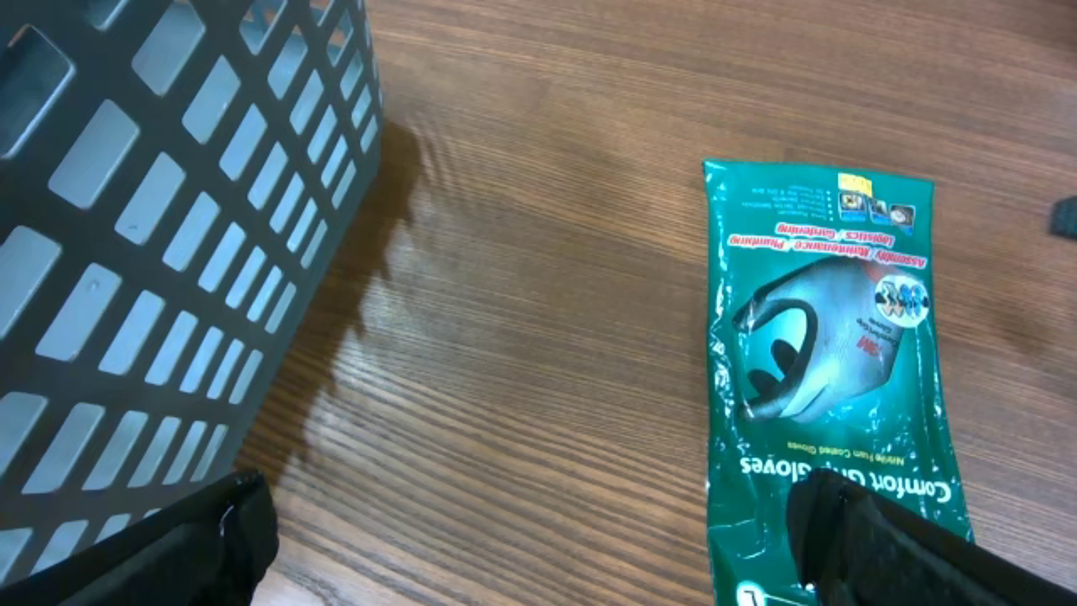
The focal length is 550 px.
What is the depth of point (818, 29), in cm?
39.6
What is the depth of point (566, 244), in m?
0.34
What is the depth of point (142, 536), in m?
0.07
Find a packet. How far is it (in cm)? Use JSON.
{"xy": [820, 303], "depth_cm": 30.6}
